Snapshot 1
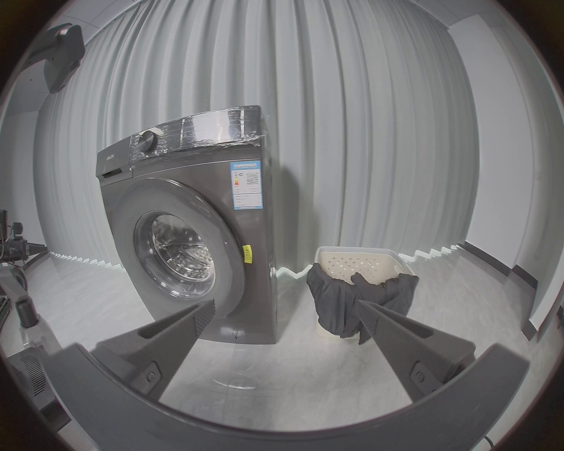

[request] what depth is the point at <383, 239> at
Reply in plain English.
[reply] It's 102.5 cm away.
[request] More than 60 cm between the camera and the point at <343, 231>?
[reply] Yes.
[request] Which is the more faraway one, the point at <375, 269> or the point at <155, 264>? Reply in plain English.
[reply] The point at <375, 269> is further.
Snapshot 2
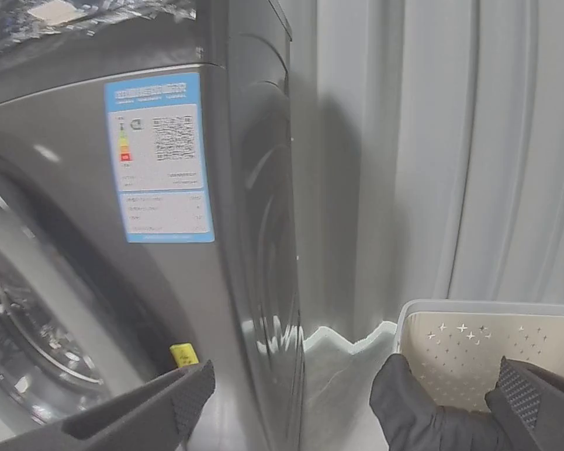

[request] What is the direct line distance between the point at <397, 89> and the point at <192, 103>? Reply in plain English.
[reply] Best guess: 65.4 cm.
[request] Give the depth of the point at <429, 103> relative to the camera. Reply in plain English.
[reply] Close to 65.3 cm.
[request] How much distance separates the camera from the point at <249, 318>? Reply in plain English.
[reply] I'd estimate 26.0 cm.
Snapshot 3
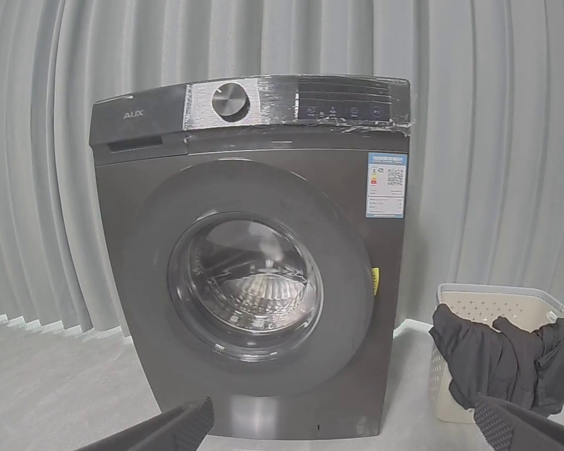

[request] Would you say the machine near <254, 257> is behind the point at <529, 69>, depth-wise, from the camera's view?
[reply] No.
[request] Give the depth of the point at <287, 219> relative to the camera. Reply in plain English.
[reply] The depth is 46.0 cm.
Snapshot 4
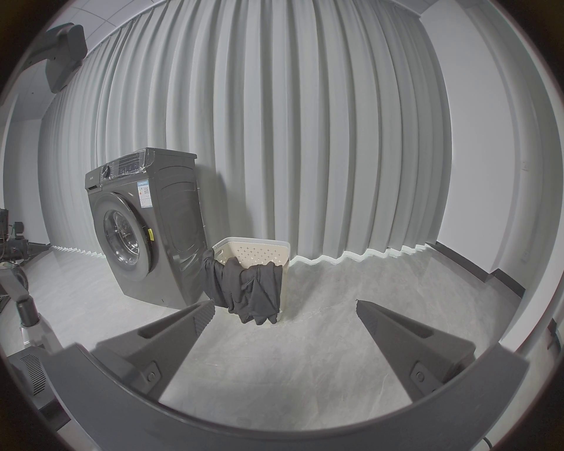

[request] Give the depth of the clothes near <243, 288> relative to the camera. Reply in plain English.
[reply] 54.8 cm.
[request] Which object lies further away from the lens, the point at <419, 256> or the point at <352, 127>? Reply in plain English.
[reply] The more distant is the point at <419, 256>.
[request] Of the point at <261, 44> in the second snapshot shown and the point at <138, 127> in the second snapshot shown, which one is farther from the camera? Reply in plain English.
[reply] That's the point at <261, 44> in the second snapshot shown.
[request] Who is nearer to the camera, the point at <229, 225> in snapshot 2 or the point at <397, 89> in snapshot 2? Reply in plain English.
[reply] Closer: the point at <229, 225> in snapshot 2
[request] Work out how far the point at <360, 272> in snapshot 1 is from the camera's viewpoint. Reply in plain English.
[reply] Roughly 70.0 cm.
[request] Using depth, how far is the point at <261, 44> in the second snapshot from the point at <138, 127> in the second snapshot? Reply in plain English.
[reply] Roughly 17.7 cm.
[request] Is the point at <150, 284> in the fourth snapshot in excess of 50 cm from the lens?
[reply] Yes.
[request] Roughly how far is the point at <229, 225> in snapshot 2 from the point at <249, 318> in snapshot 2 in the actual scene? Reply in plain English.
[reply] Roughly 9.0 cm.
